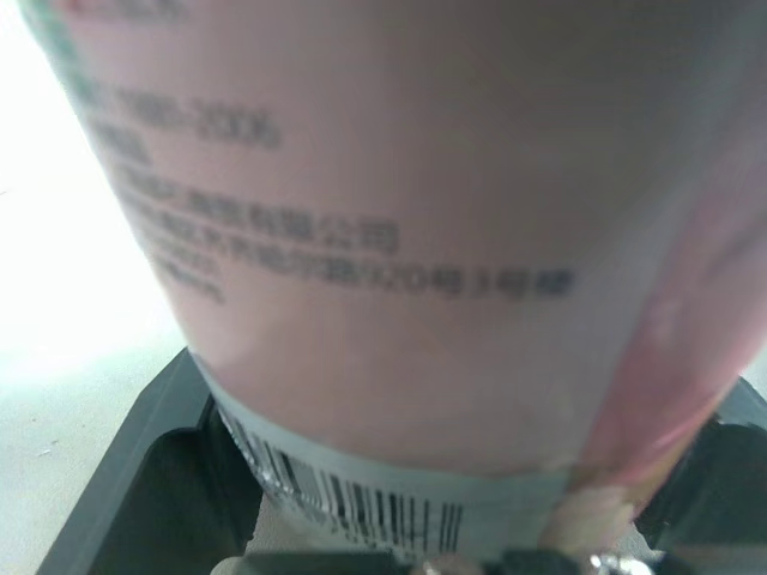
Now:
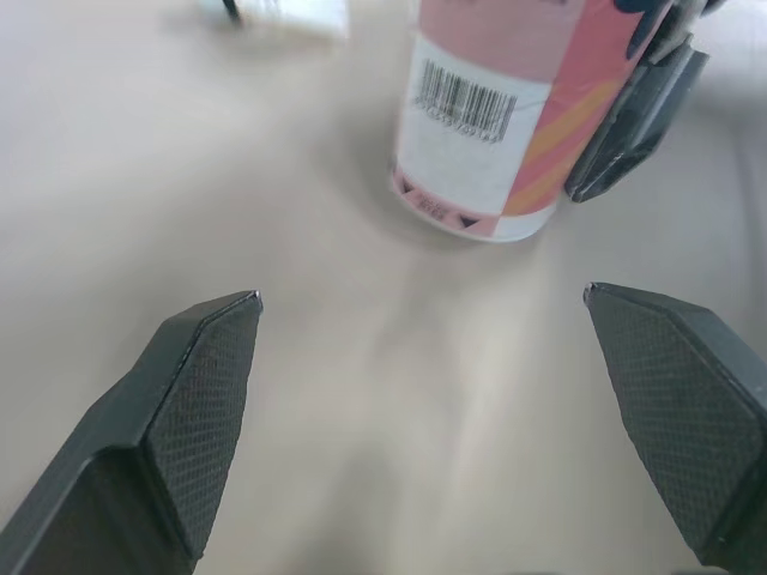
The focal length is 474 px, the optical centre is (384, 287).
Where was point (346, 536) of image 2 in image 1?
out of view
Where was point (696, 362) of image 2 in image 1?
on the gripper
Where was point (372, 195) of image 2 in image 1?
hidden
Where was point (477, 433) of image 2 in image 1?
out of view
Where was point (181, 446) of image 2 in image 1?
on the gripper
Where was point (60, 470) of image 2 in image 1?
on the gripper
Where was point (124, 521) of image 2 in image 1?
on the gripper
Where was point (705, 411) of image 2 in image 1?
on the gripper
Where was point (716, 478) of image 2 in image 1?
on the gripper
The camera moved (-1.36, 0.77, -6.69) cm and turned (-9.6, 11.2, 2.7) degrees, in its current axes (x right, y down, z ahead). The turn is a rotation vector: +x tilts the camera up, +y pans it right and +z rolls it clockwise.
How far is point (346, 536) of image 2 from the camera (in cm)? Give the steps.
Match in image 1: out of view, so can't triangulate
Estimated depth ≈ 11.1 cm
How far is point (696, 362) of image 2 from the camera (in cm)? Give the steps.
Match in image 1: it moves with the camera, so can't triangulate
Estimated depth ≈ 6.6 cm
